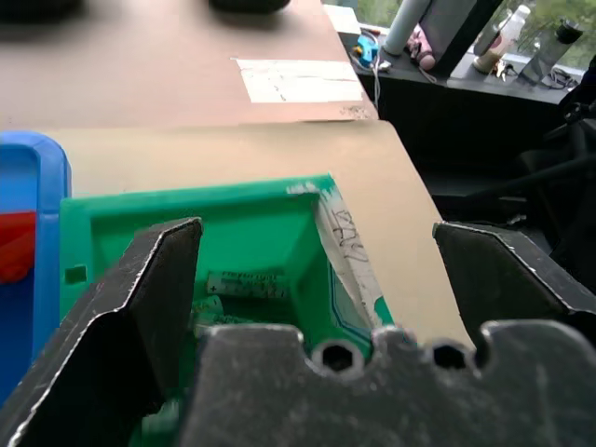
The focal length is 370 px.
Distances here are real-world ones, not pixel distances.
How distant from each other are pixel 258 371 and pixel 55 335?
0.104 feet

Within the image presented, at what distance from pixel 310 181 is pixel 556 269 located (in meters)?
0.137

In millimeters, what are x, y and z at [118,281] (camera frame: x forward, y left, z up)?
(62, 30, -10)

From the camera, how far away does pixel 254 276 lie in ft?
0.771

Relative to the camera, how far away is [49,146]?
19.7 cm

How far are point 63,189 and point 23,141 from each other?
4.4 centimetres

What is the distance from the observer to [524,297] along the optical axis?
6.6cm

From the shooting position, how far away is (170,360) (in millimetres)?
70

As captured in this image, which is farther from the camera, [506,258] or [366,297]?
[366,297]

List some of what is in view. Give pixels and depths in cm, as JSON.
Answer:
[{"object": "pale label-like strip", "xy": [247, 283], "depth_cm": 23.0}]

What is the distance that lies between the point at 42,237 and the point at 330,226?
13.3 cm

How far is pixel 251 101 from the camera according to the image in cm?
38.3

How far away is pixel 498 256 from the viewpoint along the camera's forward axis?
7.4 centimetres

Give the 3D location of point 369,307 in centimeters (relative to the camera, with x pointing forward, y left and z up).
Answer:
(16.3, -3.4, -3.7)

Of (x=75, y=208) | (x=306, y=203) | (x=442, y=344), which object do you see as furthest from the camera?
(x=306, y=203)

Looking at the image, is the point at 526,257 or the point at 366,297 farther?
the point at 366,297

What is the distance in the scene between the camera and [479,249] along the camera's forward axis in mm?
81

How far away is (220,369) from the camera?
4.9cm
